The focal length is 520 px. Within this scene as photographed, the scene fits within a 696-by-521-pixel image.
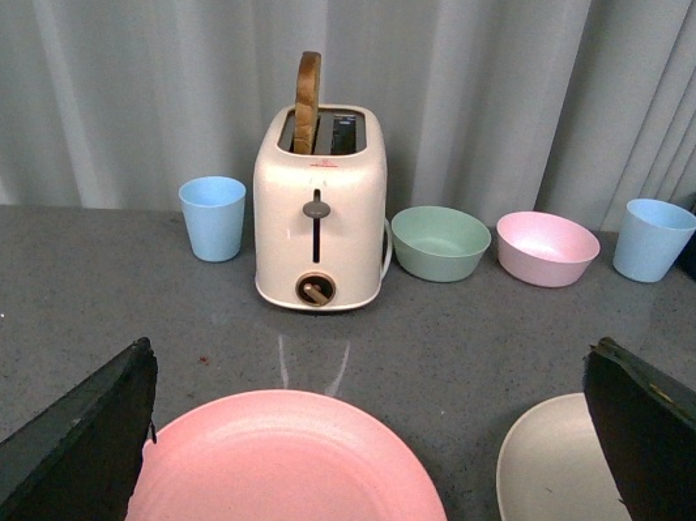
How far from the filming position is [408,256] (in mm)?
625

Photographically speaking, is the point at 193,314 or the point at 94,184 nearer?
the point at 193,314

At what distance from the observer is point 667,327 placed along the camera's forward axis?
0.585 metres

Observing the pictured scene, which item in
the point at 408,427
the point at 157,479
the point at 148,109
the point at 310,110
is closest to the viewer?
the point at 157,479

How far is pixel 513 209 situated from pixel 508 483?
0.438 meters

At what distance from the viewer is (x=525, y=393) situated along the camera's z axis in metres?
0.486

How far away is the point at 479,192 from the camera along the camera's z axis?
2.411 ft

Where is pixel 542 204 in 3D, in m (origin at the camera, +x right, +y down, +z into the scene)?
(0.279, -0.081, 0.760)

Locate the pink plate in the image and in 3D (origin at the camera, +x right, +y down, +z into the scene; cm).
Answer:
(282,475), at (-5.0, 16.6, 40.2)

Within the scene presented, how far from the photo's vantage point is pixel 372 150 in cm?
50.9

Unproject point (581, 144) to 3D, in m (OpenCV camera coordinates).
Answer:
(0.303, -0.151, 0.685)

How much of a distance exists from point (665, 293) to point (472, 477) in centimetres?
38.5

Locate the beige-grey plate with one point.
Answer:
(551, 483)

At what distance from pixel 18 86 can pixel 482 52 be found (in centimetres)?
60.1

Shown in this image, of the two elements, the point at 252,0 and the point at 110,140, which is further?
the point at 110,140

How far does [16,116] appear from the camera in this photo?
0.681 meters

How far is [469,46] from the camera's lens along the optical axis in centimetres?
61.9

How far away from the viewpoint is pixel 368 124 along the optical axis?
571 millimetres

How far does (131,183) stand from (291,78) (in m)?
0.284
